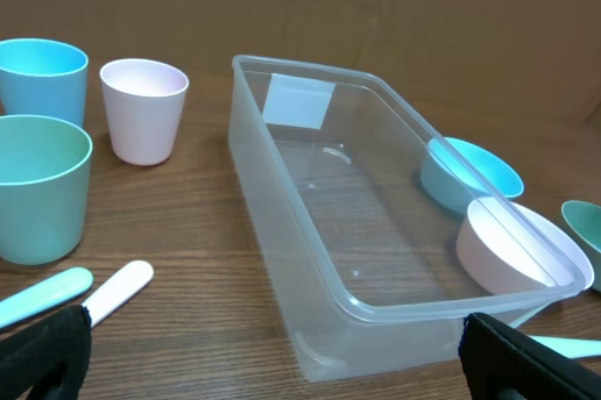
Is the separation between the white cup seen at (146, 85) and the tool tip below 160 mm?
No.
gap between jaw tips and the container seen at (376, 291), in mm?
250
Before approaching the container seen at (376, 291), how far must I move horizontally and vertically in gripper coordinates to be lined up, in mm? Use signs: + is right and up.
(85, -148)
